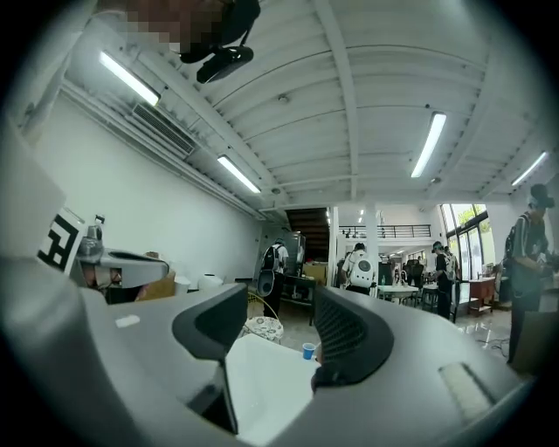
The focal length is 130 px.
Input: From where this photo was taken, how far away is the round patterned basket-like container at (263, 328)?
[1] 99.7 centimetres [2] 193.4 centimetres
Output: 1
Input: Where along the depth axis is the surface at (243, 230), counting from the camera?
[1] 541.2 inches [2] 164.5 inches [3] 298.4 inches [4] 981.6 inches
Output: 2
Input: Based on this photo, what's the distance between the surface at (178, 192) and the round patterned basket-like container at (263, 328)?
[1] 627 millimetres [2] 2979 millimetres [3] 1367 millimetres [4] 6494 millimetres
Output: 2
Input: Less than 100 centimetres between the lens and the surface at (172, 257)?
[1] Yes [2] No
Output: 2
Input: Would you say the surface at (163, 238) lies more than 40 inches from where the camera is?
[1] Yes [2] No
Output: 1
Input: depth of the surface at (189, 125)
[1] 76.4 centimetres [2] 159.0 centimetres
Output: 2
